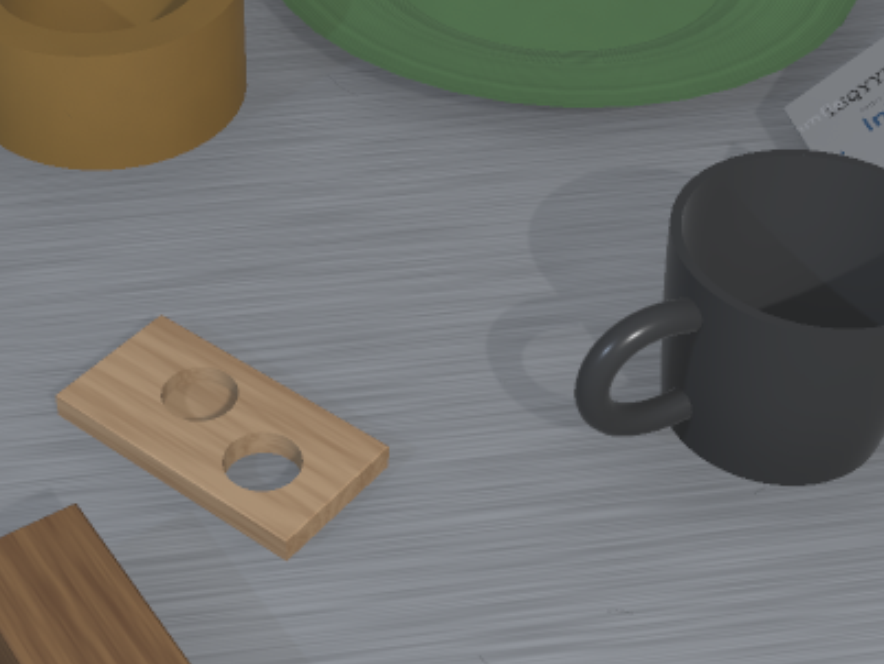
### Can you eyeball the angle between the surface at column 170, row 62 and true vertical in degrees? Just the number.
0

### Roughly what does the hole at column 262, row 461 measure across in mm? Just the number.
24

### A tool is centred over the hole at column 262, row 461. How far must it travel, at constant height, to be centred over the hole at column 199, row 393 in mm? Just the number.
34

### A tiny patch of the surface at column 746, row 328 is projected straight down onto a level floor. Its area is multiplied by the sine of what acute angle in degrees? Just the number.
3

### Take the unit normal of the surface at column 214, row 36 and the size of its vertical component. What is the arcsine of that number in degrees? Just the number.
1

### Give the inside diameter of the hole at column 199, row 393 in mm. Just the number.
24

